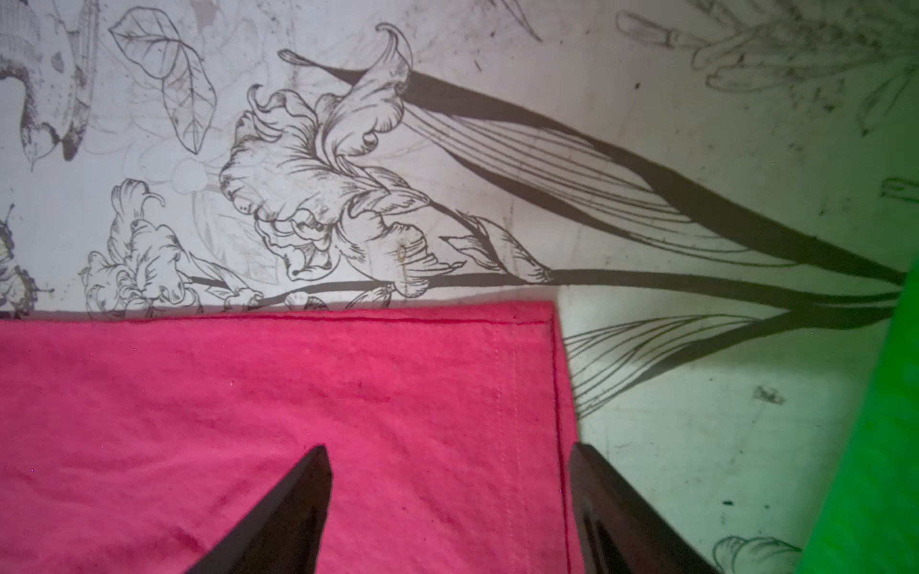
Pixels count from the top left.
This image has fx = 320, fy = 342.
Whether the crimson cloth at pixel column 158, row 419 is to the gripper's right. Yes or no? no
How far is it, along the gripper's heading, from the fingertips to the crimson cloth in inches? 2.5 in
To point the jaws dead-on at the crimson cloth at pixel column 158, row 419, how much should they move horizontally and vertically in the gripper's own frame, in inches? 6.4 in to the left; 2.2 in down
